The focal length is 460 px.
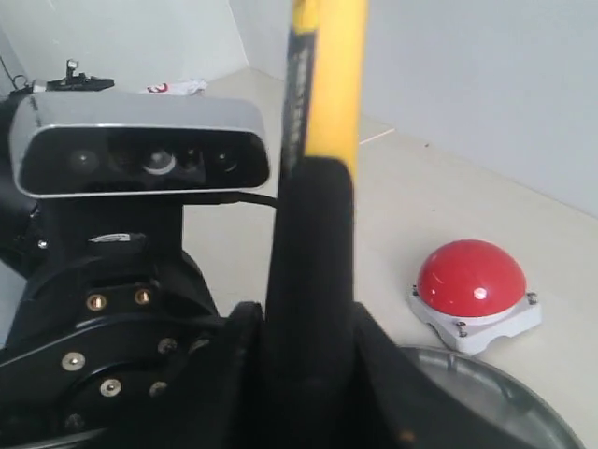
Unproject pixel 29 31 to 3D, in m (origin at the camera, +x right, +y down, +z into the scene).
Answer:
(-0.999, -0.652, 1.731)

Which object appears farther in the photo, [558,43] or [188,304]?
[558,43]

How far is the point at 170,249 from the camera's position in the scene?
0.192 metres

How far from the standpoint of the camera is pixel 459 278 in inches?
15.70

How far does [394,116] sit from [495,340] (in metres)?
0.562

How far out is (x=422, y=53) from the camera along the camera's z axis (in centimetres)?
71.1

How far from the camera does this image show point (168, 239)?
0.190 meters

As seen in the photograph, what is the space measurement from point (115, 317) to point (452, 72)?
619 millimetres

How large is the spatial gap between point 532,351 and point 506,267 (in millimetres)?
72

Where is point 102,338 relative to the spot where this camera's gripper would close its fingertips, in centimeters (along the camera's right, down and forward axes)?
(-6.6, 1.0, 3.3)

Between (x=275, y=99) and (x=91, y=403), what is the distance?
4.230ft

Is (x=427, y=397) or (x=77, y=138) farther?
(x=77, y=138)

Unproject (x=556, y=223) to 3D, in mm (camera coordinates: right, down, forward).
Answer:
(295, 19, 529)

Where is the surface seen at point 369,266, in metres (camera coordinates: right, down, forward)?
(0.088, 0.073, 0.561)

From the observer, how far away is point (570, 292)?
0.437 m

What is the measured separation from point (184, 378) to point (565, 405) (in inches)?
14.30

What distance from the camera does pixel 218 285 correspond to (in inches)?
24.38

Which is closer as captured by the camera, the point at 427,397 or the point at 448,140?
the point at 427,397

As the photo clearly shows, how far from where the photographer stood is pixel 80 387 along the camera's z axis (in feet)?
0.495

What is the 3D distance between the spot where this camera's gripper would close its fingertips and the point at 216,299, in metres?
0.492

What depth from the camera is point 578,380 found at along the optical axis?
1.180 feet

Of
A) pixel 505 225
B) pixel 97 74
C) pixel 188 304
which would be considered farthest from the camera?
pixel 97 74

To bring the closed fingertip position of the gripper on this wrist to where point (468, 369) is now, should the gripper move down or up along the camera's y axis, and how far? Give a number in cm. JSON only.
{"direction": "down", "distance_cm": 9.7}

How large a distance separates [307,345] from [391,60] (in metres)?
0.801

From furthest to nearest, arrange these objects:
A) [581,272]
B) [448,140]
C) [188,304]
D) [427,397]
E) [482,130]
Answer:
[448,140] > [482,130] > [581,272] > [188,304] > [427,397]

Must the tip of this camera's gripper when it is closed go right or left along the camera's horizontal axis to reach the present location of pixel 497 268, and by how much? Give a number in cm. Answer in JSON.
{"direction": "right", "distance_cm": 16.9}

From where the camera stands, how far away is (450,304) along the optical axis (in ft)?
1.313
